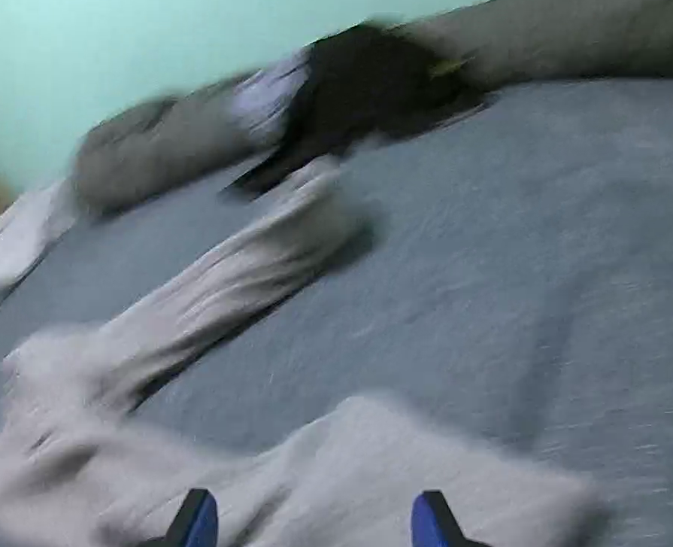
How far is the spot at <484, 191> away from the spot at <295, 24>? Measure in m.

The Euclidean distance from the spot at <484, 191> to the spot at <295, 24> measures 0.916 meters.

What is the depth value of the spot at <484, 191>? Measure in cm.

The depth of the spot at <484, 191> is 53.0 centimeters.

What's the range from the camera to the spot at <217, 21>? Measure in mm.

From where the picture was taken, the spot at <217, 21> is about 1191 millimeters away.

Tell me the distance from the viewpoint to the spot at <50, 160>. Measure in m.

The range from the camera to the spot at <50, 160> is 1.634 meters.

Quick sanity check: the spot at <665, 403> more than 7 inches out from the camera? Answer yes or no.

Yes.

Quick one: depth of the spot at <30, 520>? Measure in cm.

The spot at <30, 520> lies at roughly 32.4 centimeters from the camera.

